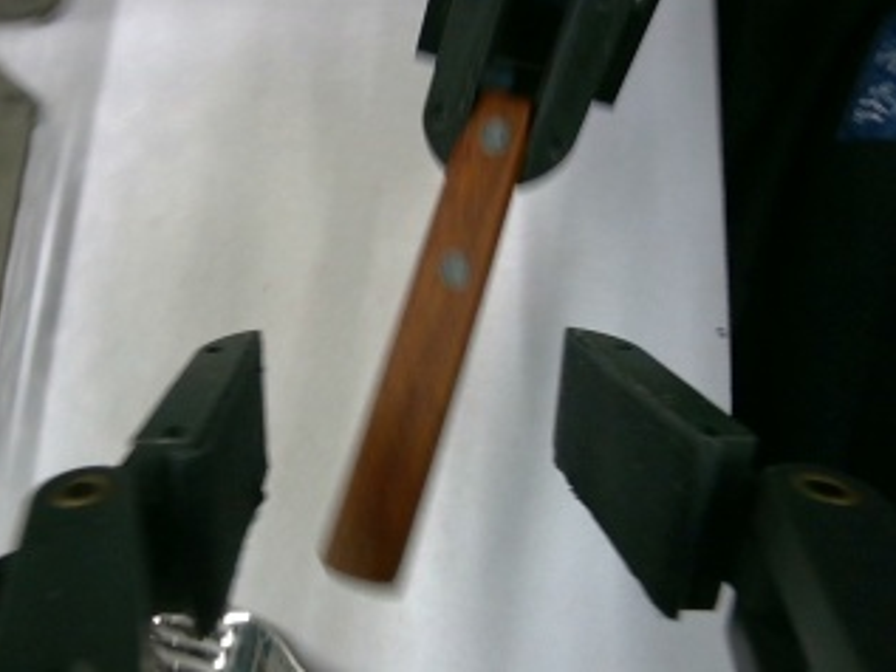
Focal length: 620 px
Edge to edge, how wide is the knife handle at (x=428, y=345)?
1.3 cm

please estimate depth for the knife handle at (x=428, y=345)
11.3 cm

